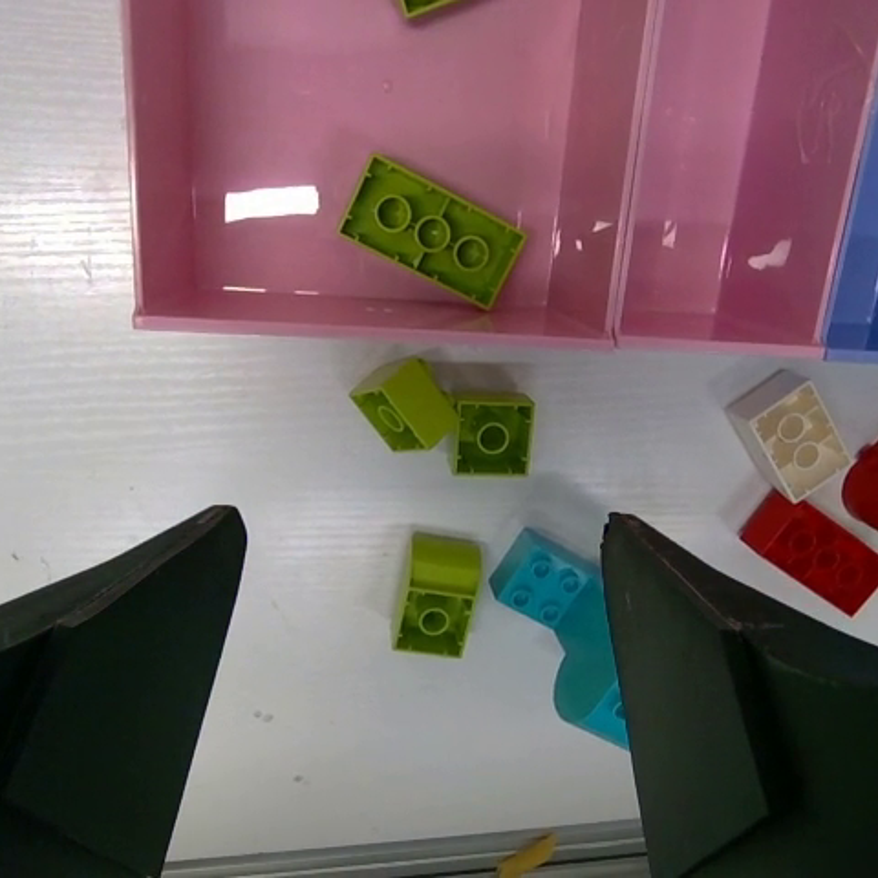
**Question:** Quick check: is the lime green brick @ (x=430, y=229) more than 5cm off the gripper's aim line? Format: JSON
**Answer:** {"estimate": false}

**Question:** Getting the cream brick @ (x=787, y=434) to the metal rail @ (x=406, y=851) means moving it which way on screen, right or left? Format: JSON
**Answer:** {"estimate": "left"}

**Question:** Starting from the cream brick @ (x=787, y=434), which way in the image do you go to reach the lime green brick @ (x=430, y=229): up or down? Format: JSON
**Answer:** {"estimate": "up"}

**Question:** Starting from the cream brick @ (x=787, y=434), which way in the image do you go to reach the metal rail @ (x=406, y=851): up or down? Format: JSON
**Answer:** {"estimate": "down"}

